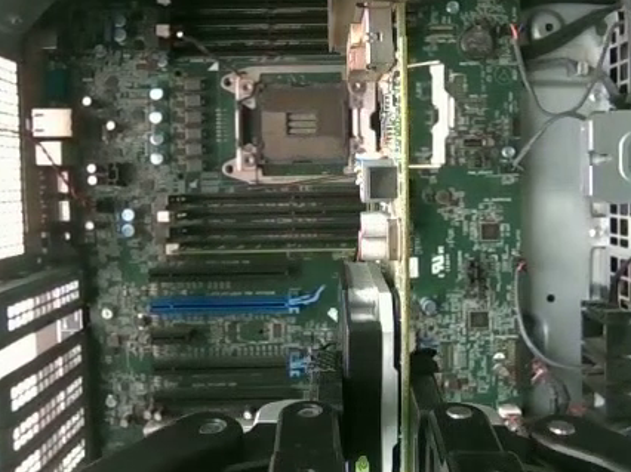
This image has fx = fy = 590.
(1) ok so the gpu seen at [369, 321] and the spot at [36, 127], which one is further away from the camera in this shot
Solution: the spot at [36, 127]
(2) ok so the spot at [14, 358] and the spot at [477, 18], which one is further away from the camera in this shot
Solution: the spot at [477, 18]
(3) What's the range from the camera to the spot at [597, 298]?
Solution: 15.8 inches
